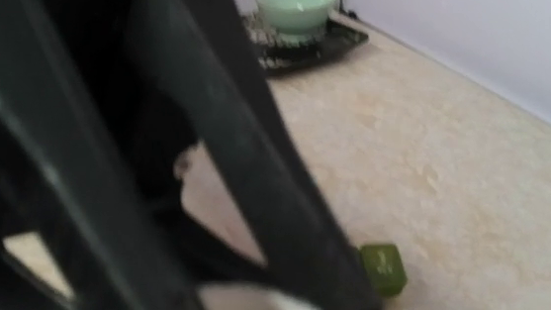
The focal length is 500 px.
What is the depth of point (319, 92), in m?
0.62
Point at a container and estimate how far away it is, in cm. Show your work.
Location: (382, 267)
Opposite edges: (375, 243), (395, 295)
Size in the image = √((395 - 375)² + (295 - 243)²) = 56 px
Real size ≈ 4.2 cm
Distance = focal length × real size / size in the image = 500 × 4.2 / 56 = 37.5 cm
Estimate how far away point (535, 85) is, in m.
0.60
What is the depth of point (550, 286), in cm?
36.2
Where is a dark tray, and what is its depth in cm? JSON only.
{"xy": [340, 43], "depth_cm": 71.3}
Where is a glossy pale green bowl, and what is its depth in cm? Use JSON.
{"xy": [296, 5], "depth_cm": 72.9}
